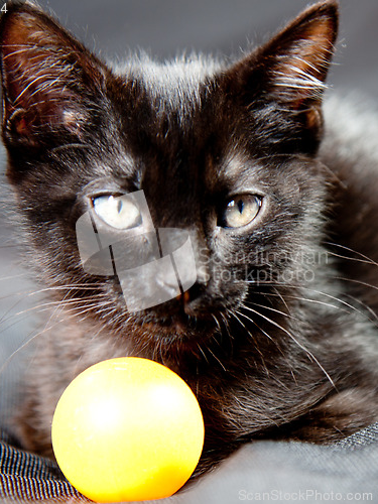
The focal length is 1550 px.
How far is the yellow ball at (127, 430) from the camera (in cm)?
39.2
